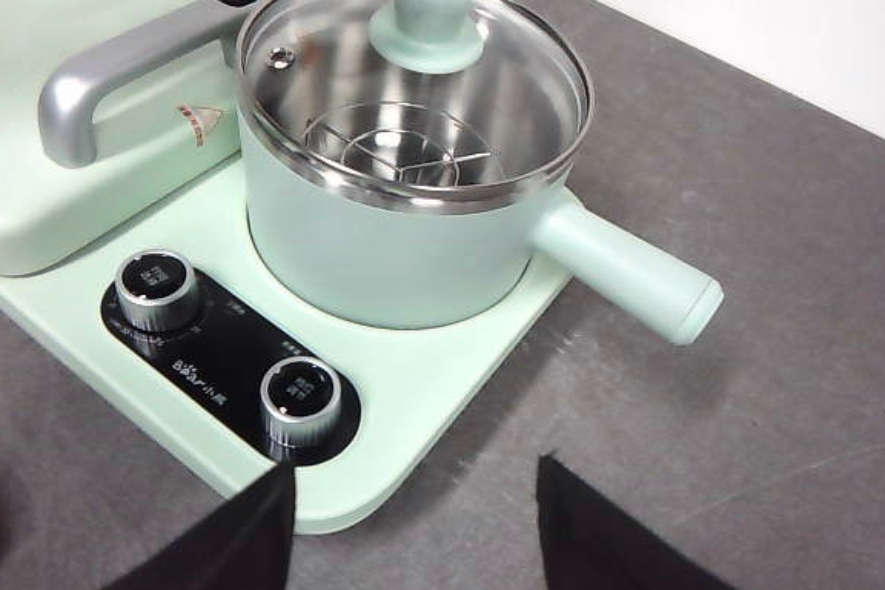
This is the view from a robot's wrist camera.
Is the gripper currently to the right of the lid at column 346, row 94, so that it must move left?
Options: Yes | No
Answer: Yes
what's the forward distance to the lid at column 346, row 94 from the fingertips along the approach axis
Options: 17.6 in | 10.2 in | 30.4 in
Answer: 10.2 in
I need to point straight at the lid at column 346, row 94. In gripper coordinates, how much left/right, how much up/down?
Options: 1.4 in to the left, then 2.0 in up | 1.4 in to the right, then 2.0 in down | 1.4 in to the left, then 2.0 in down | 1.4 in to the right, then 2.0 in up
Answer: 1.4 in to the left, then 2.0 in up
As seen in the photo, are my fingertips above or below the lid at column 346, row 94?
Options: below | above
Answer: below
